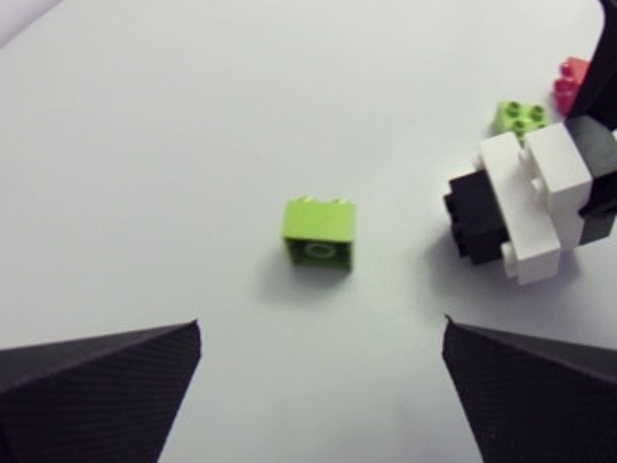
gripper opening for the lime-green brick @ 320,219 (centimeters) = 3.0
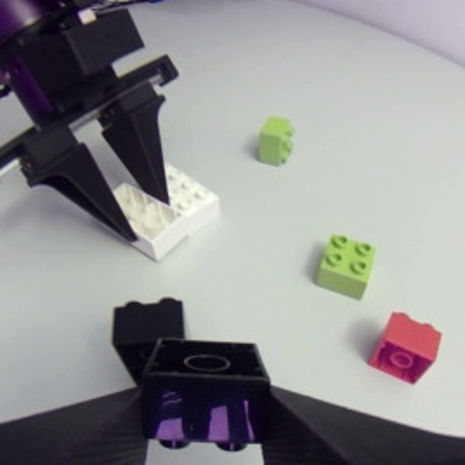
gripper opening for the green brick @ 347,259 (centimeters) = 3.0
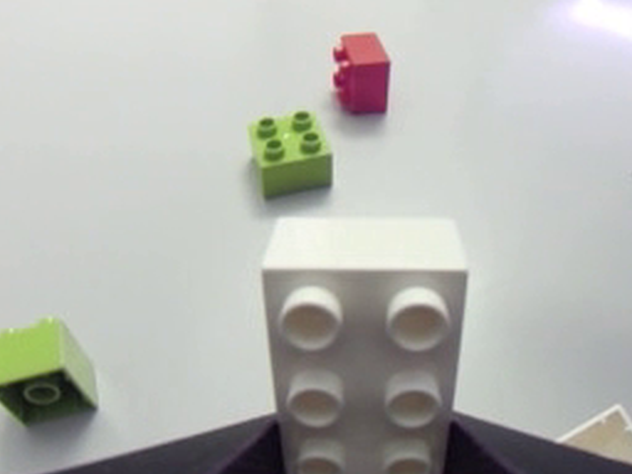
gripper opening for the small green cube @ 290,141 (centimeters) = 3.0
